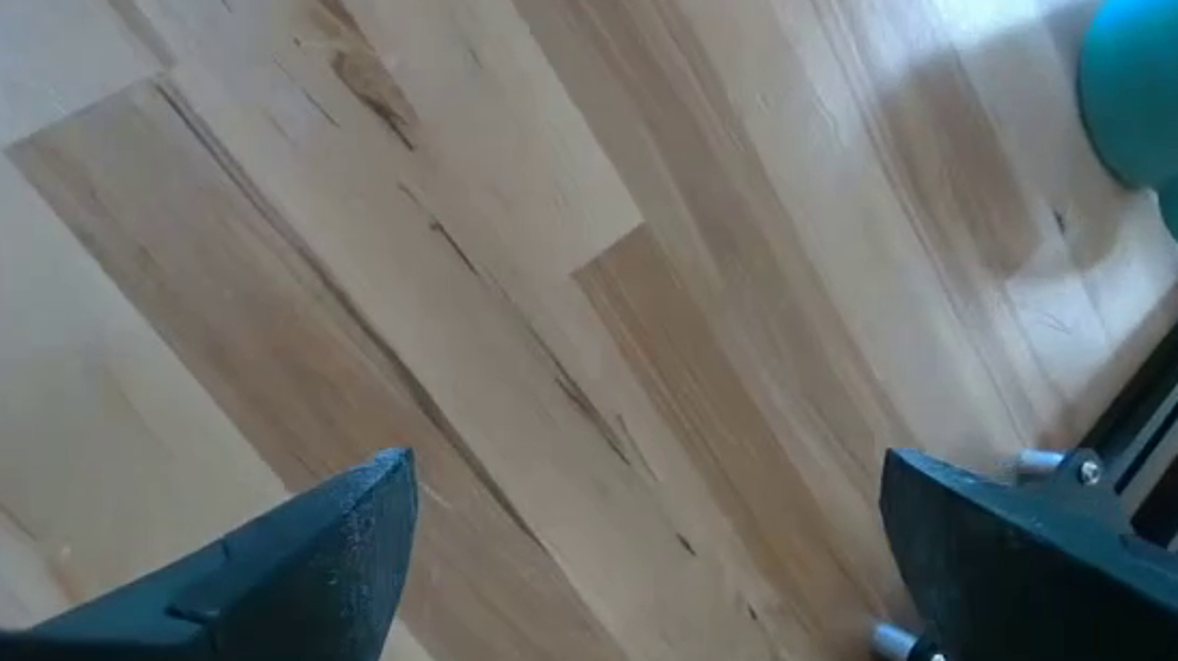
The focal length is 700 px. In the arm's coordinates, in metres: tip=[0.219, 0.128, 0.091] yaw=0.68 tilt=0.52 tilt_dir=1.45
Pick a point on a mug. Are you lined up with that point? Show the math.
Mug: pixel (1176, 39)
Going straight down, the gripper lands at: (495, 417)
Error right in the picture ≈ 0.271 m
Error up in the picture ≈ 0.145 m
Picture right, in the arm's axes = (cos(yaw), sin(yaw)) = (cos(0.68), sin(0.68)) = (0.778, 0.629)
Picture up, in the arm's axes = (-sin(yaw), cos(yaw)) = (-0.629, 0.778)
Move = error right × picture right + error up × picture up = 0.271 × (0.778, 0.629) + 0.145 × (-0.629, 0.778) = (0.120, 0.283) m
New position = tip + move = (0.219, 0.128) + (0.120, 0.283) = (0.339, 0.411) m
Length of the move = √(0.120² + 0.283²) = 0.307 m
Lined up (within 0.02 m)? 0.307 ≥ 0.02, so no
